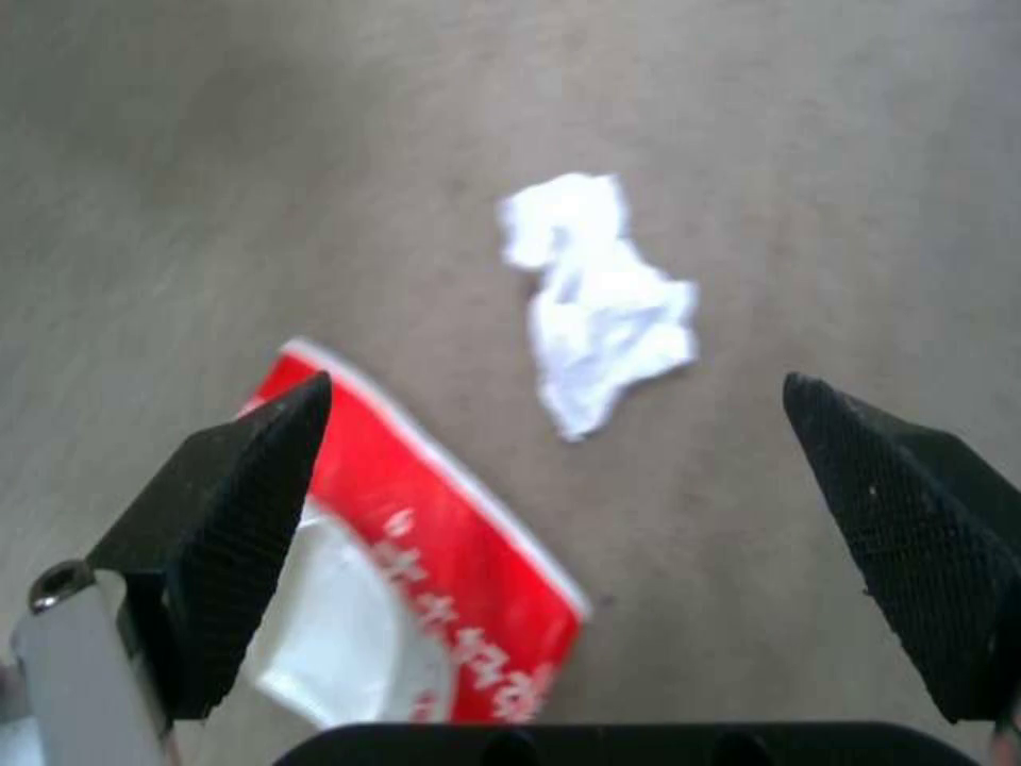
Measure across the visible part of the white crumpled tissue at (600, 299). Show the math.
True size ≈ 9.1 cm
Edge pixels: (528, 318), (678, 279)
Apparent size = sqrt((678 - 528)^2 + (318 - 279)^2) = 155 px
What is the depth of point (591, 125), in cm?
31.2
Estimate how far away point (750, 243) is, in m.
0.31
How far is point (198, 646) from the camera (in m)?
0.07
